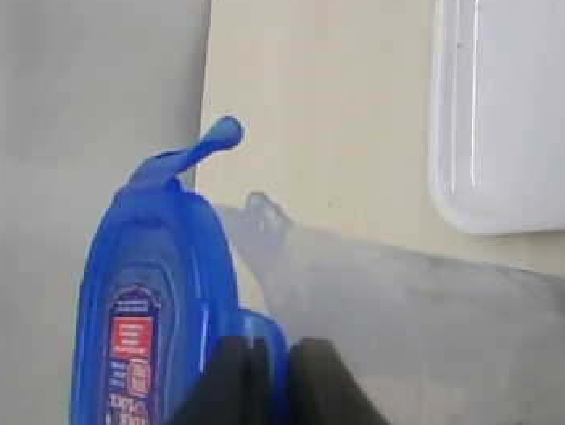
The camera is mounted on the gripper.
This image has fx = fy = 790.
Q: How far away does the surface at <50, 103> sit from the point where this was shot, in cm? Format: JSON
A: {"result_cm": 50.3}
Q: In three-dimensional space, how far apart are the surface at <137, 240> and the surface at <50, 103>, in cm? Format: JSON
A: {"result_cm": 35.6}
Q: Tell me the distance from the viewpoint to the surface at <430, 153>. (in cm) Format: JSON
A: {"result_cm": 34.5}
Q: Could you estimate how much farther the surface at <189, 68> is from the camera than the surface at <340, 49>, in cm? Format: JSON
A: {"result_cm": 13.4}
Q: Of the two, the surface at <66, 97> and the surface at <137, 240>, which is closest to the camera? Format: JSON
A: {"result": "surface at <137, 240>"}
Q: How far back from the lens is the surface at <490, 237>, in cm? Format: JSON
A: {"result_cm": 32.3}
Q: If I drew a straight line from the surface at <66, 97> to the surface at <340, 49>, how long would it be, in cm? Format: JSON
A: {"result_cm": 19.1}
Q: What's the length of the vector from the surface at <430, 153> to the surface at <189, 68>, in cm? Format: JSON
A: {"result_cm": 25.8}
